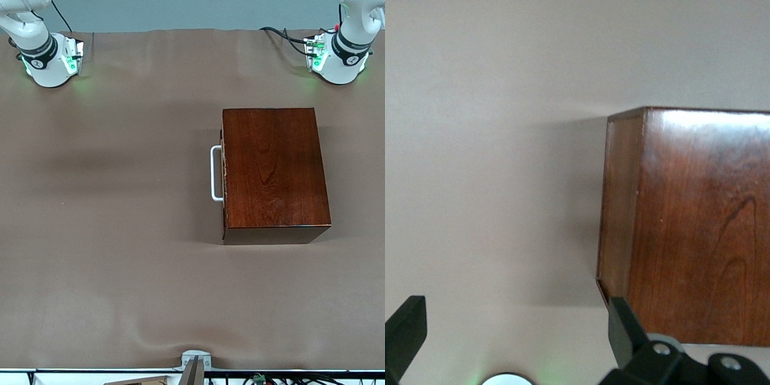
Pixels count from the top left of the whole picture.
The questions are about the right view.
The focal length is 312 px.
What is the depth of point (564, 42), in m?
0.583
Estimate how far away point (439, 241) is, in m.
0.653
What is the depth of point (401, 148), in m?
0.618
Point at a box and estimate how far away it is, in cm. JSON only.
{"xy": [702, 225], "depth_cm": 42.8}
